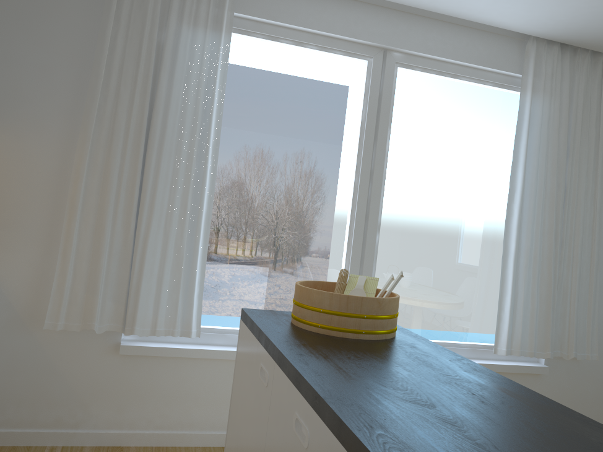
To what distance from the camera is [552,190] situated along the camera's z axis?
11.9 ft

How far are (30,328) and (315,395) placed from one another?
2220 mm

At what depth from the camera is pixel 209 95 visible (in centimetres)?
304

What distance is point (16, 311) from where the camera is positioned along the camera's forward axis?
113 inches

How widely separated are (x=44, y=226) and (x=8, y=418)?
0.99 m

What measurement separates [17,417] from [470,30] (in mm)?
3482

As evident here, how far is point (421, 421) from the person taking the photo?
109 centimetres

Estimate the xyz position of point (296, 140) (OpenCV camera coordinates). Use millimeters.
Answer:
(-28, -521, 3326)

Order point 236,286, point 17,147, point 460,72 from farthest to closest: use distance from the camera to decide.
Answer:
point 460,72
point 236,286
point 17,147

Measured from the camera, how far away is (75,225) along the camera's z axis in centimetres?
285

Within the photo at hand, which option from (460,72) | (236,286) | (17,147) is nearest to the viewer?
(17,147)

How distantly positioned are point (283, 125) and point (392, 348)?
190cm

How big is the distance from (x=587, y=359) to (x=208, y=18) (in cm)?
327

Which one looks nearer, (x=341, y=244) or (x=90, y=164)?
(x=90, y=164)

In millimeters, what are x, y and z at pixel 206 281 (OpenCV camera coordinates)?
(-552, 320, 3214)

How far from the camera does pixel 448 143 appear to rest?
11.8ft

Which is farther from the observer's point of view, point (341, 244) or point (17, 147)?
point (341, 244)

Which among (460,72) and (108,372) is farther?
(460,72)

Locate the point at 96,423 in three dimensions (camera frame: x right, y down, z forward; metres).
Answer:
(-1.09, 1.05, 3.00)

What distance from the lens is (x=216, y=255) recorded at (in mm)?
3226

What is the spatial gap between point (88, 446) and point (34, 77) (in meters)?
1.96

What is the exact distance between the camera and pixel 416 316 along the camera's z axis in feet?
11.8

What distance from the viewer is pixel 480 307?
371cm
